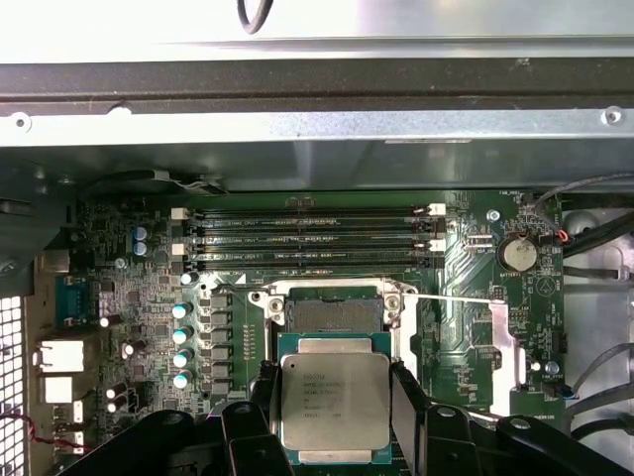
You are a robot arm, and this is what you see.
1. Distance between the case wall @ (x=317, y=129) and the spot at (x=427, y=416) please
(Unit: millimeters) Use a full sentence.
The distance from the case wall @ (x=317, y=129) to the spot at (x=427, y=416) is 80mm.
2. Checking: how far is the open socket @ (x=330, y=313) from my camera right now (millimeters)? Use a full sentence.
In this image, the depth of the open socket @ (x=330, y=313) is roughly 238mm.
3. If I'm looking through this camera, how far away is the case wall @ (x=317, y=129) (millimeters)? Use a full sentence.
The case wall @ (x=317, y=129) has a depth from the camera of 91mm.
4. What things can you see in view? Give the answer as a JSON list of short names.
["green circuit board", "processor", "processor socket", "memory slots", "coin cell battery", "capacitors", "cables", "metal case", "black gripper fingers"]
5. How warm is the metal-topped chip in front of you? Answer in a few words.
Can't tell from a photo.
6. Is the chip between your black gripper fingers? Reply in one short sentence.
Yes, the chip is between my black gripper fingers.
